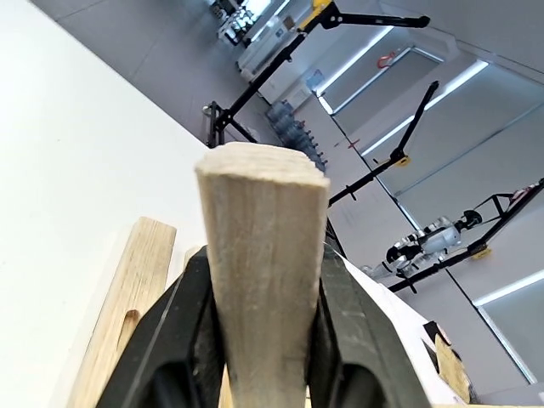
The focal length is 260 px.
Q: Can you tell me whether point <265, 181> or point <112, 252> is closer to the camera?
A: point <265, 181>
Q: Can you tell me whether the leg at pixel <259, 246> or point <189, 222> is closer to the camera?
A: leg at pixel <259, 246>
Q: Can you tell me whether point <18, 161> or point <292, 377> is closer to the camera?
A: point <292, 377>
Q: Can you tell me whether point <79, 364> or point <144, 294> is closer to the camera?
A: point <79, 364>
